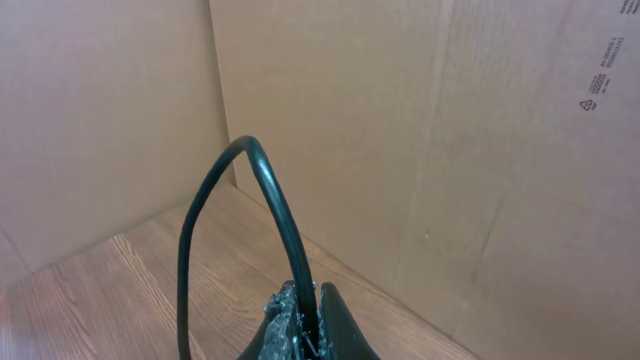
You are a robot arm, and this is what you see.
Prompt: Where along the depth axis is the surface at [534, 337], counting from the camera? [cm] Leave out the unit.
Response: 53

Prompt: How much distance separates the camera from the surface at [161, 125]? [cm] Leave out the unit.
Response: 95

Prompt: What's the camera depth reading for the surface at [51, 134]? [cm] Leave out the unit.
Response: 77

